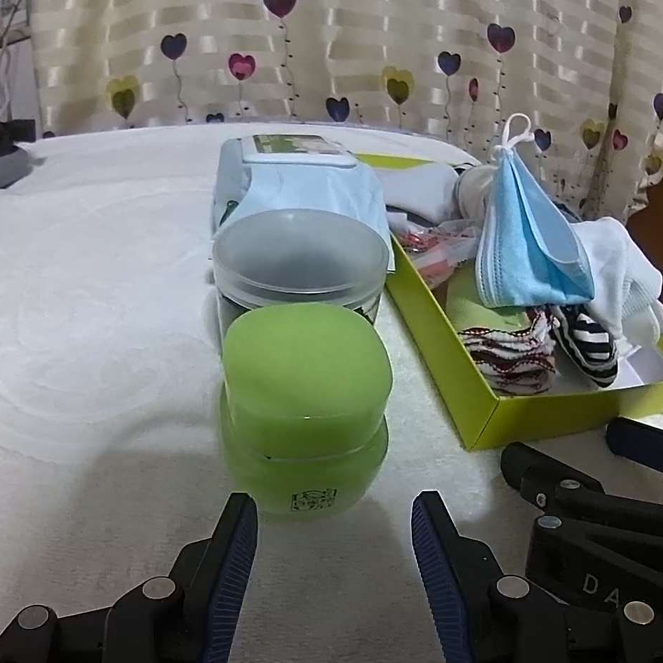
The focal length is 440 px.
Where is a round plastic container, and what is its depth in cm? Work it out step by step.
Pixel: (270, 256)
Endpoints: (214, 276), (388, 260)
Apparent size = sqrt((388 - 214)**2 + (276 - 260)**2) = 175 px
Physical size ~ 6.7 cm
Depth = focal length * physical size / apparent size = 440 * 6.7 / 175 = 16.8 cm
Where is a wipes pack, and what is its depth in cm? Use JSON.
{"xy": [262, 170], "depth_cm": 20.4}
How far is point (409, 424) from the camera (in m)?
0.187
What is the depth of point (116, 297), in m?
0.226
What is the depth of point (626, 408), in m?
0.187
